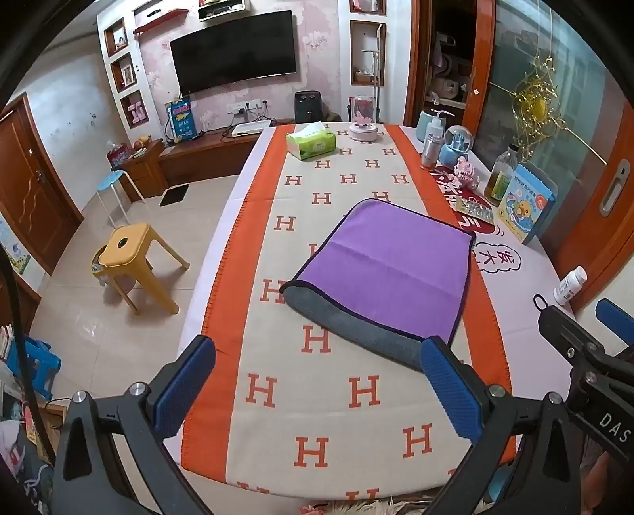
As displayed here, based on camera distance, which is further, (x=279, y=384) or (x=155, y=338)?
(x=155, y=338)

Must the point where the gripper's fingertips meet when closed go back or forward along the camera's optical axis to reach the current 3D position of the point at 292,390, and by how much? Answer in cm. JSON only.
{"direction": "forward", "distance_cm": 18.8}

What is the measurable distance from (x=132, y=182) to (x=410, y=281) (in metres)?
2.51

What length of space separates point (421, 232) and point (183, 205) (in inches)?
78.45

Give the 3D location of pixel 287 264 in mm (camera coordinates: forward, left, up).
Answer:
(457, 53, 7)

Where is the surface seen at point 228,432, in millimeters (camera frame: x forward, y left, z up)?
(276, 126, -237)

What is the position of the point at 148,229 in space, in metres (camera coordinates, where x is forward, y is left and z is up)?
(1.048, 0.874, 0.205)

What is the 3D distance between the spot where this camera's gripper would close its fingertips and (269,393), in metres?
0.25

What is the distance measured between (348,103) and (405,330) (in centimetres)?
209.8

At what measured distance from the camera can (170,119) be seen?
1745 mm

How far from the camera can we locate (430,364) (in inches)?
3.80

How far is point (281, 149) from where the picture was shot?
75.8 centimetres

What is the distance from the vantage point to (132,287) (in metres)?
1.33

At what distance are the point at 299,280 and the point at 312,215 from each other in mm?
199

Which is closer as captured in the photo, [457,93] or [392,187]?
[392,187]

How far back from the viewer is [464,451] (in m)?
0.23

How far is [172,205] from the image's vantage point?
1.86 m

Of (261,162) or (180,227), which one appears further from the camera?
(180,227)

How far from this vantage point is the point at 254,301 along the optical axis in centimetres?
41.1

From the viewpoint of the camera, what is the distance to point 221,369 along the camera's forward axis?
13.27 inches

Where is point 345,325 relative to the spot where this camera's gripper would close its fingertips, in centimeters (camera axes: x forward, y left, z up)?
(23.6, -4.6, -5.4)

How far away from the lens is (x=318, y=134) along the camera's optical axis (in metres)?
0.68

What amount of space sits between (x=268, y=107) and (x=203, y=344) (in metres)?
2.36

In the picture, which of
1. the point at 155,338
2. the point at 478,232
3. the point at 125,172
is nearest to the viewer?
the point at 478,232

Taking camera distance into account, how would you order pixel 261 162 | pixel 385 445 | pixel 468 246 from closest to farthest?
pixel 385 445
pixel 468 246
pixel 261 162

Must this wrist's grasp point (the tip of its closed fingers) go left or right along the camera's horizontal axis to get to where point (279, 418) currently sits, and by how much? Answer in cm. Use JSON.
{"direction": "left", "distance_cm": 5.0}

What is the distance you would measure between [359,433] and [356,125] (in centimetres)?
89.6
